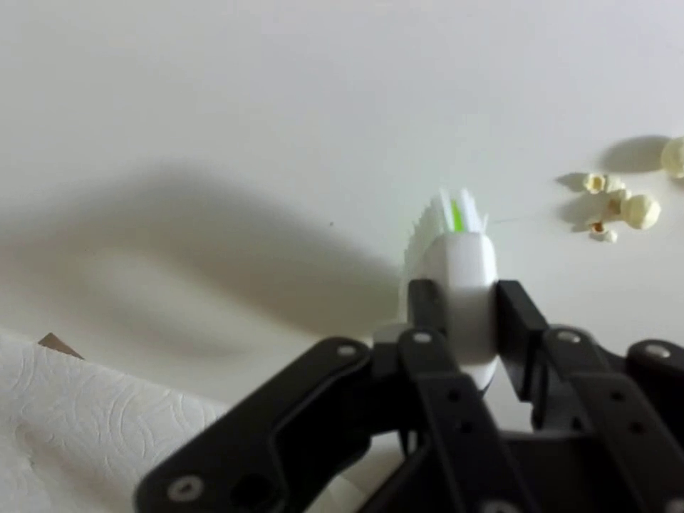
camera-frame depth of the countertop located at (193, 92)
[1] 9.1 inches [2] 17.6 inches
1
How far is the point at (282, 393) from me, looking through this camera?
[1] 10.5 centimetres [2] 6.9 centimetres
1
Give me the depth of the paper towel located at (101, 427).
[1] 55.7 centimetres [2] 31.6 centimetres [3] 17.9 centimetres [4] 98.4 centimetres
2
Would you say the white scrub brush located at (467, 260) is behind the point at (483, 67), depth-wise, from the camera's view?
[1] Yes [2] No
2
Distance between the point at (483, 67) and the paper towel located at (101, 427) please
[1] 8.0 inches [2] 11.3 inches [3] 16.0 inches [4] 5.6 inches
2
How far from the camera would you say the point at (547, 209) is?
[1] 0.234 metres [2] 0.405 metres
1
